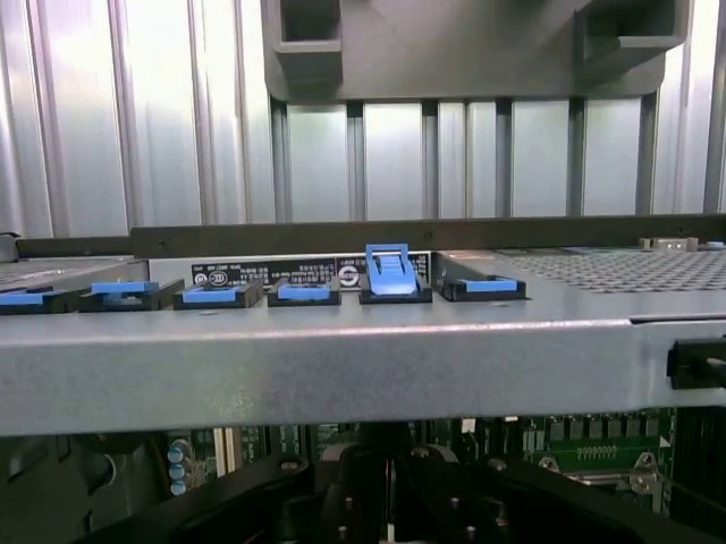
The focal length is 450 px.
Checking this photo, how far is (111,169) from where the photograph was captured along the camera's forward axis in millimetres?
232

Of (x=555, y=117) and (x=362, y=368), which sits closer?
(x=362, y=368)

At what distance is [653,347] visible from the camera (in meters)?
0.078

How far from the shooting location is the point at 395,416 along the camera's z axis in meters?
0.077

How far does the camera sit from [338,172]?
0.776 ft

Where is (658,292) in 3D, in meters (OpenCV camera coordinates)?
(0.068, 0.004, 0.101)

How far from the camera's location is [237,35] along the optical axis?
226 millimetres

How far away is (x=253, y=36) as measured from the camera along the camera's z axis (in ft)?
0.743

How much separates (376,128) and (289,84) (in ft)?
0.161

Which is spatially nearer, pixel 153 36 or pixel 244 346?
pixel 244 346

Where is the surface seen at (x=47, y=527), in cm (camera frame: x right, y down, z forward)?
(-10.9, 8.7, 15.3)

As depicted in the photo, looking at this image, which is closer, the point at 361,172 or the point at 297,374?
the point at 297,374

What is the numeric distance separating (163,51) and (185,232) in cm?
9.4

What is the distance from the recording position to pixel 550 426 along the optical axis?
0.238 metres

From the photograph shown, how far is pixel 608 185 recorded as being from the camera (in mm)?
244

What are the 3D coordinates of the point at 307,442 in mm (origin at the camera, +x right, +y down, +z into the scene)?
(-29, 87, 235)

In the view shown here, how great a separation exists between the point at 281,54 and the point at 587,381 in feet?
0.577

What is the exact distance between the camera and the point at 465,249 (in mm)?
227

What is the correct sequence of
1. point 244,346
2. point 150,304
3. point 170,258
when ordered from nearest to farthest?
point 244,346 → point 150,304 → point 170,258

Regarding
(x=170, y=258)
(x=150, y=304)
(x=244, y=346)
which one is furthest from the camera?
(x=170, y=258)

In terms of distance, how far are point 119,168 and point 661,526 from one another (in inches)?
10.13

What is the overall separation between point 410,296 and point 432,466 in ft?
0.132

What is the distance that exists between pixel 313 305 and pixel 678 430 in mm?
247
